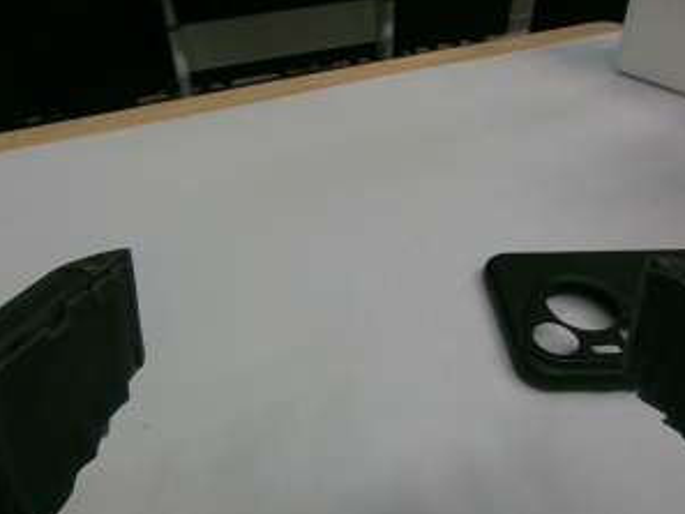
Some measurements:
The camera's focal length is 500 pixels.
1. Would you say the spot at (467,386) or the spot at (176,190) is farther from the camera?
spot at (176,190)
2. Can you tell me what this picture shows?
A black phone case with camera cutouts lies on a white tabletop, seen between two dark, worn gripper fingers, with part of a white box-like object at the upper right and a dark background beyond the table's wooden edge.
3. what is distance of the spot at (390,185) to the camera
I need it in cm. Number only.
32.0
4. How far do you reckon the spot at (547,233) is from the case located at (575,323) in cm? Number only.
7.4
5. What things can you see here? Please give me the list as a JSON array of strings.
["black phone case", "white box-like object", "white table surface", "wooden table edge", "two dark gripper fingers"]
6. Between the spot at (547,233) and the case located at (575,323), which is further from where the shot was taken?
spot at (547,233)
